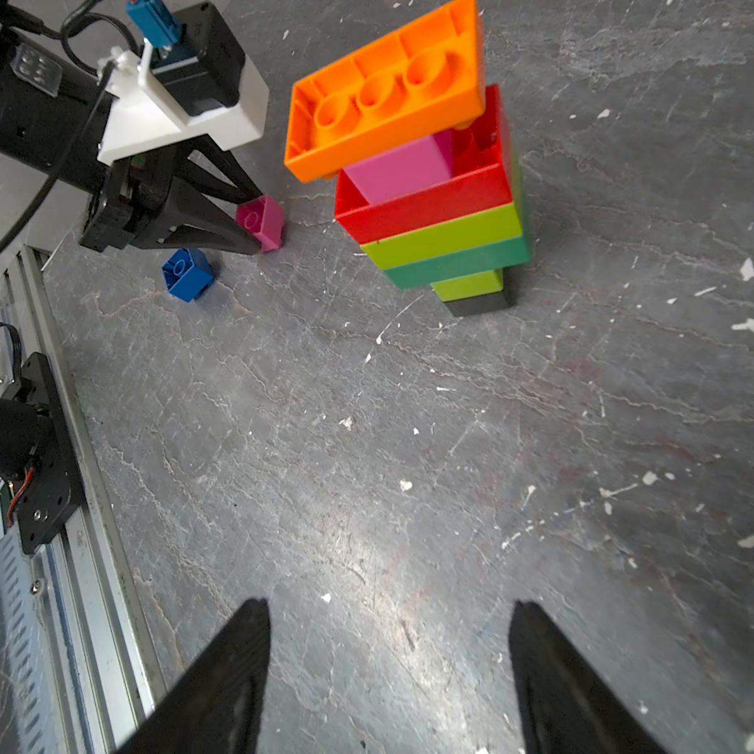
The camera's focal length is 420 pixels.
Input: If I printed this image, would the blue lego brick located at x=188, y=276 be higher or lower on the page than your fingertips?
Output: Higher.
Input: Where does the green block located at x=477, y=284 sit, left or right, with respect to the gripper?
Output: Right.
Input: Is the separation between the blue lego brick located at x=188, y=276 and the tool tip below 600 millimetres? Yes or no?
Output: Yes.
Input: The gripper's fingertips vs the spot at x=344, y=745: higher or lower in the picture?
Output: Higher.
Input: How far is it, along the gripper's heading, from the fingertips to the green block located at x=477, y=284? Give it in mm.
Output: About 145 millimetres.
